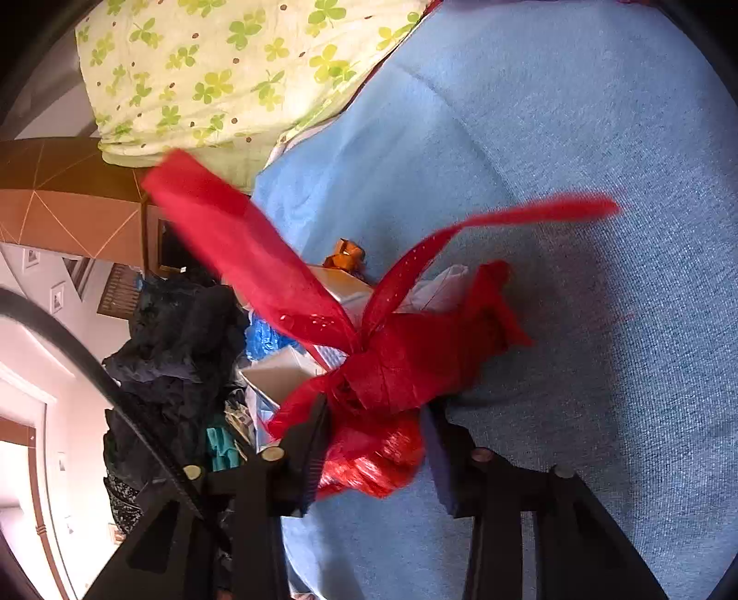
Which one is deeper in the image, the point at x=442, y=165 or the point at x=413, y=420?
point at x=442, y=165
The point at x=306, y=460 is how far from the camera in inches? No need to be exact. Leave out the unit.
3
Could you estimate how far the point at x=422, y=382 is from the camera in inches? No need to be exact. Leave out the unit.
4
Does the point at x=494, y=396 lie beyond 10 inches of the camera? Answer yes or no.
no
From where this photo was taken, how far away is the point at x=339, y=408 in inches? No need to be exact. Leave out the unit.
4
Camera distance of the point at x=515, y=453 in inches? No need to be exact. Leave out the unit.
4
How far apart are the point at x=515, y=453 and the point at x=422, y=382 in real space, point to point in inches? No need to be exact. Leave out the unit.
2
